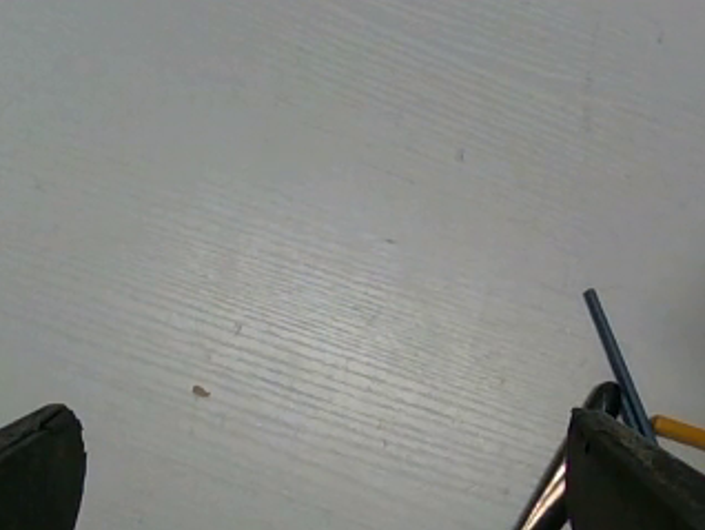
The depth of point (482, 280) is 38 cm.
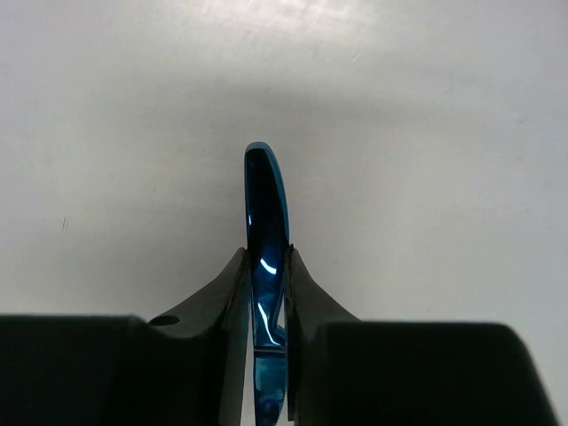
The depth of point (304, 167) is 19 cm.
